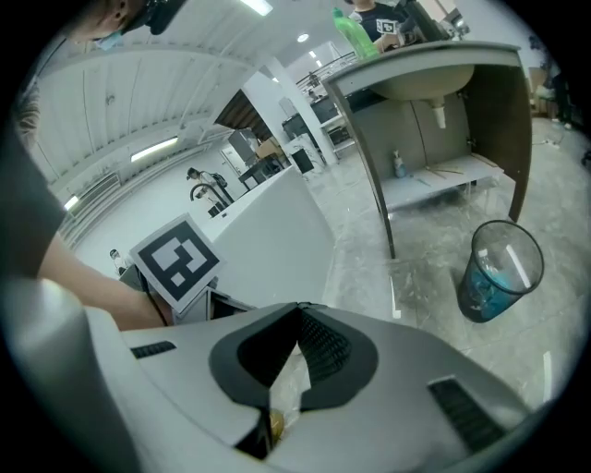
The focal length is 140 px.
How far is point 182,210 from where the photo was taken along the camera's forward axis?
3.245 metres

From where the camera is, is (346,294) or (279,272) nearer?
(279,272)

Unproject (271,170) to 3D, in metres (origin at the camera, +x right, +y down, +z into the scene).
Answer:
(-0.603, -1.609, 3.162)

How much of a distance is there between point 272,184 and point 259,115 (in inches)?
168.51

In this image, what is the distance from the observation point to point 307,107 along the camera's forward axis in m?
2.045

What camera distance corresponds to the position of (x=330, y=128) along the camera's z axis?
2.279 metres

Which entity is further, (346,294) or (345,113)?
(346,294)

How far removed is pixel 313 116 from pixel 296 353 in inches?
126.68

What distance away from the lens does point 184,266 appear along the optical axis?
0.311 ft

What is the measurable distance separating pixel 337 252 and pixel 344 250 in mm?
48

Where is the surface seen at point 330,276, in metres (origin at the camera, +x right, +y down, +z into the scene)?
(0.189, 0.221, 0.739)

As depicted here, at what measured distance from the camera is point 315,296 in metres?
0.618

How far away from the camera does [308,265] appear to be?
61.9 cm

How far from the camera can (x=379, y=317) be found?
45.2 cm

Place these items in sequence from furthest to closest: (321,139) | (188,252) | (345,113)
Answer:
(321,139) > (345,113) > (188,252)

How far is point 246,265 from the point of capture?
372 mm

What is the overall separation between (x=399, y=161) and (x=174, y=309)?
3.135ft
